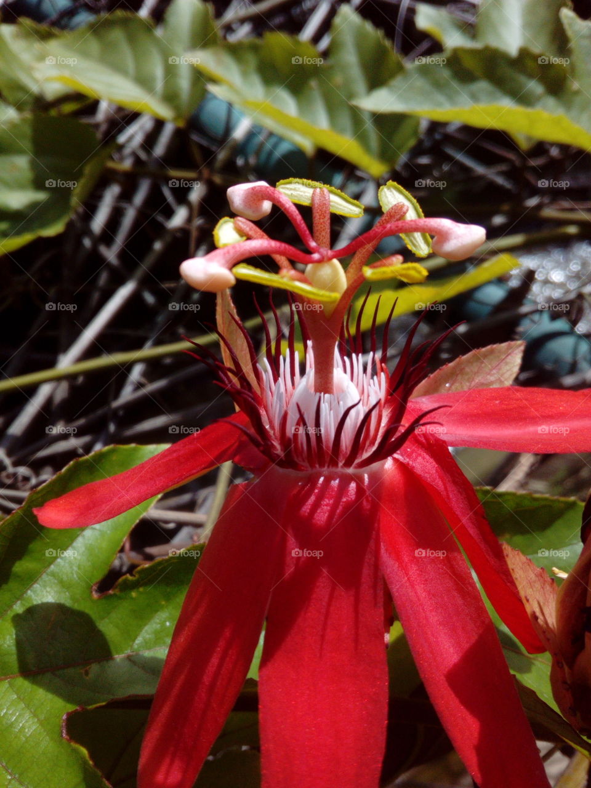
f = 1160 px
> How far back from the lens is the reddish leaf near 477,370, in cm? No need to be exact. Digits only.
22
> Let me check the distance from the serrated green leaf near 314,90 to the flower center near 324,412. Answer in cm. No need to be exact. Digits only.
14
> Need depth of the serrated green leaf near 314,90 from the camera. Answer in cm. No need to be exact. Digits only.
31
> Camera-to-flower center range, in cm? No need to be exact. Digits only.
20
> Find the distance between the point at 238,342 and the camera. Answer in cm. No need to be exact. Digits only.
21
